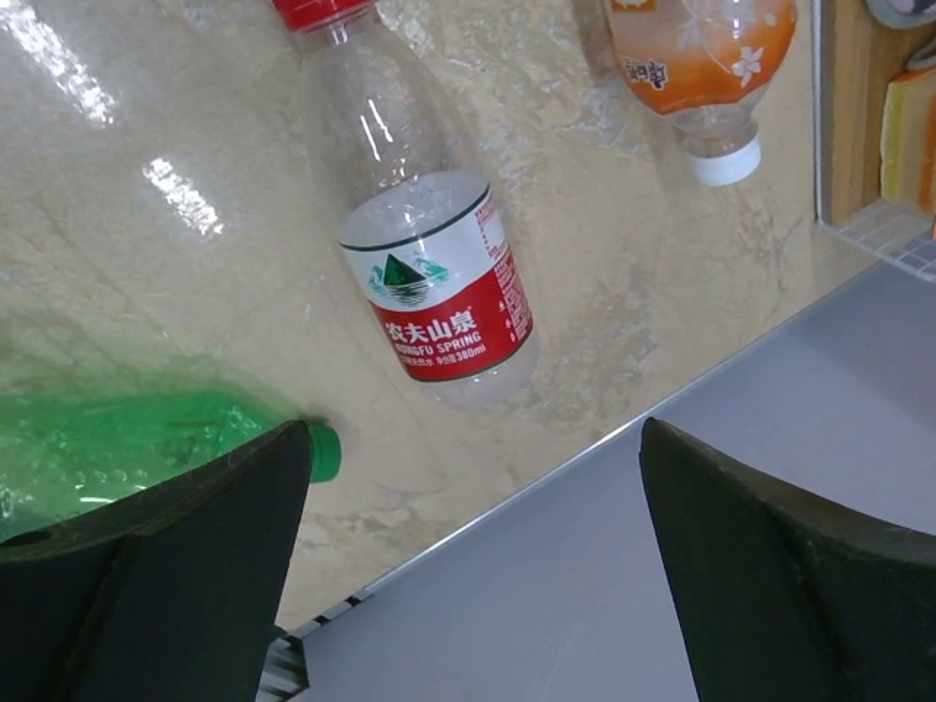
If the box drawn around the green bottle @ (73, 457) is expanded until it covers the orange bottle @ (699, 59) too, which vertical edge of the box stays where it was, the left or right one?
Left.
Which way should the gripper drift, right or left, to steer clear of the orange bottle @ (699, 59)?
Left.
